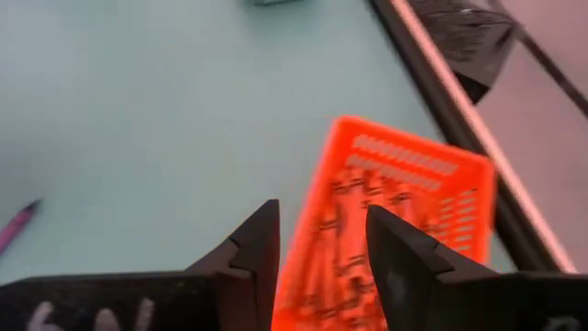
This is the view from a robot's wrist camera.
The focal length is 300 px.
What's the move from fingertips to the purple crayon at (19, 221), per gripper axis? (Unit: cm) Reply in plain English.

I can touch the purple crayon at (19, 221) with my fingertips by moving 23.1 cm left, 6.6 cm down and 10.7 cm forward.

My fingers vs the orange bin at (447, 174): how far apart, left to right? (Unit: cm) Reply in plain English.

For the fingers to line up with the orange bin at (447, 174), the hand should shift 10.4 cm right.

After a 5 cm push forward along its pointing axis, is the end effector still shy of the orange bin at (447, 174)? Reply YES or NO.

YES

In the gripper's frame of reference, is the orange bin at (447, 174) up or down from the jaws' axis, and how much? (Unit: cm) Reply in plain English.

For the arm to point straight at the orange bin at (447, 174), its up/down shift in the gripper frame is 2.9 cm down.

